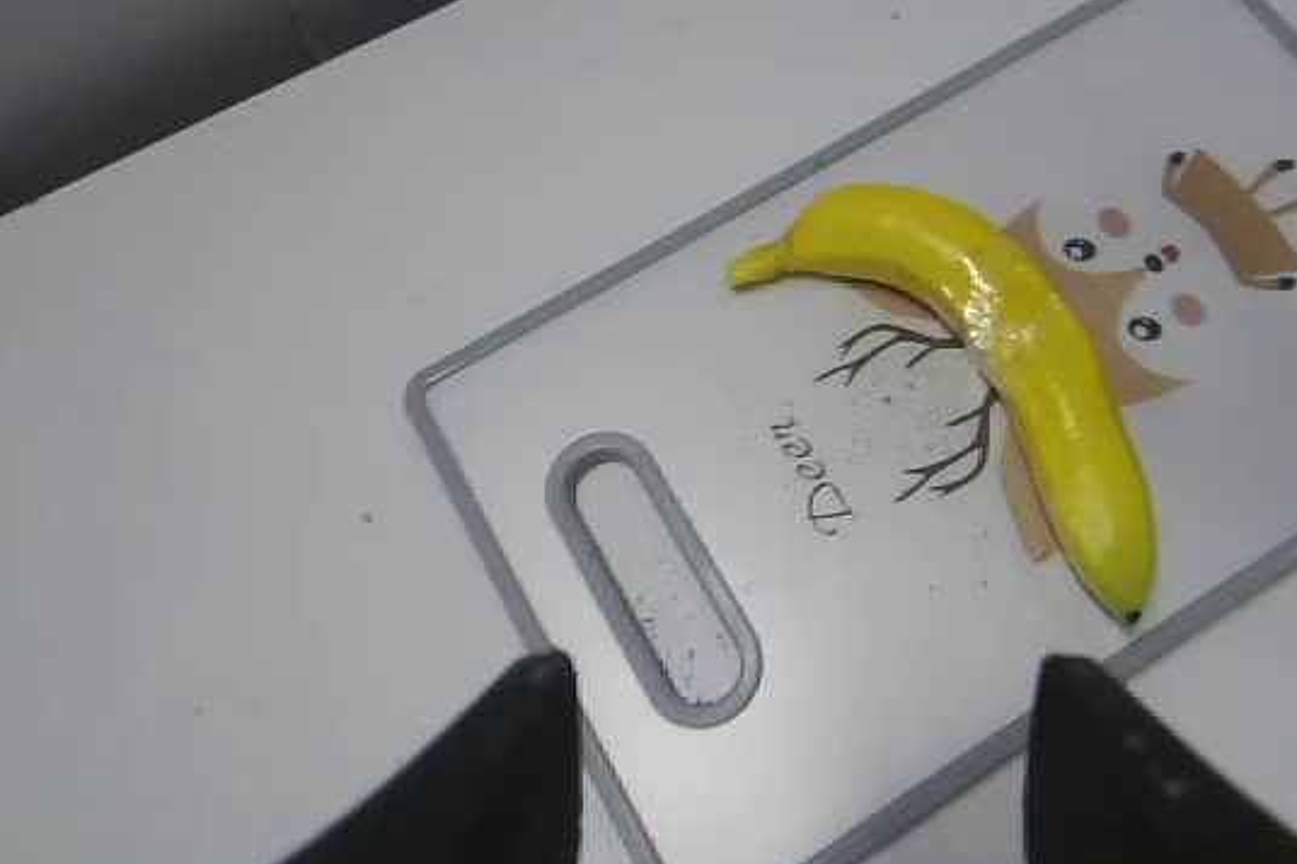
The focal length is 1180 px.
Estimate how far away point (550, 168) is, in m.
0.478
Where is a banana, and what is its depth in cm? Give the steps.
Position in the image: (1017, 356)
Edge pixels: (809, 207), (1152, 505)
Size in pixels = sqrt((1152 - 809)^2 + (505 - 207)^2) = 454 px
Physical size ≈ 15.8 cm
Depth = focal length * physical size / size in pixels = 1180 * 15.8 / 454 = 41.1 cm
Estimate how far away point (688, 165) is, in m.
0.474
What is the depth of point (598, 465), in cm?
42.8
